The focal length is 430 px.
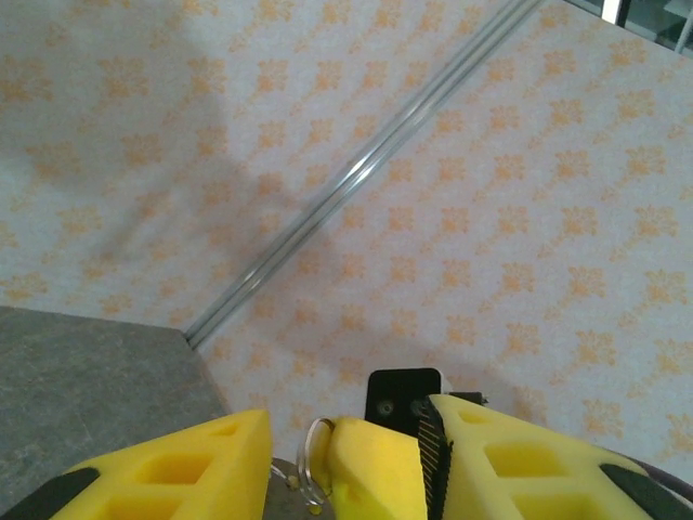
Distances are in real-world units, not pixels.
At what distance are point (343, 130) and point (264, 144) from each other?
153 mm

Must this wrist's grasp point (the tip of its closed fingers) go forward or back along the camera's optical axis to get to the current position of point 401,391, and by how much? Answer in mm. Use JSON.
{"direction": "forward", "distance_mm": 132}

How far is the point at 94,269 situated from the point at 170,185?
0.17 m

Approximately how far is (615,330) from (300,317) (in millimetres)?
507

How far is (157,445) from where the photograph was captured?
0.07 metres

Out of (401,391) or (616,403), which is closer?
(401,391)

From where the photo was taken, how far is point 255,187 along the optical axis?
2.300 feet

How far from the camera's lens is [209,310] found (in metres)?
0.86

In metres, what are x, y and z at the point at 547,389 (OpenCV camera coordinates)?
(0.297, 0.185, 0.609)

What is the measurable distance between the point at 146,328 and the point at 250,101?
45.0cm

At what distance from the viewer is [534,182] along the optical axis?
68.5 cm

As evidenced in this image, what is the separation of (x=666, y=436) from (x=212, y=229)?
2.328 feet

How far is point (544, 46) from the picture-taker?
733 mm

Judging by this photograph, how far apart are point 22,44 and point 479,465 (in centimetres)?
51.2

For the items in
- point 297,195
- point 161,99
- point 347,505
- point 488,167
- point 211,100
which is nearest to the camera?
point 347,505

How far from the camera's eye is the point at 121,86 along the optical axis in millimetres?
468

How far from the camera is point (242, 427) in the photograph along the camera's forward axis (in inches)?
3.14

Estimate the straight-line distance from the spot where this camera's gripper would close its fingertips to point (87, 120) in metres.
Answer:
0.51

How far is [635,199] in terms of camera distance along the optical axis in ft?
2.03

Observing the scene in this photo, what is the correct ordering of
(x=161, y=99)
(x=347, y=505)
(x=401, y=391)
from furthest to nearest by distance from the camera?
(x=161, y=99) > (x=401, y=391) > (x=347, y=505)

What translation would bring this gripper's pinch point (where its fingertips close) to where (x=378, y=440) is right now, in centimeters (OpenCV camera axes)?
(1.0, 1.9, 3.3)

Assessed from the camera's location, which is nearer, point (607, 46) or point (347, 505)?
point (347, 505)

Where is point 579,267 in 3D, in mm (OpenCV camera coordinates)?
(355, 9, 629)

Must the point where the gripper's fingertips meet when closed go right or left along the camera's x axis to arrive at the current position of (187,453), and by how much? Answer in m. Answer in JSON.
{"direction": "left", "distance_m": 0.027}

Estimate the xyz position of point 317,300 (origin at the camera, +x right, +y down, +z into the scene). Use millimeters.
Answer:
(-44, 74, 795)

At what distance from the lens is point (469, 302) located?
26.85 inches
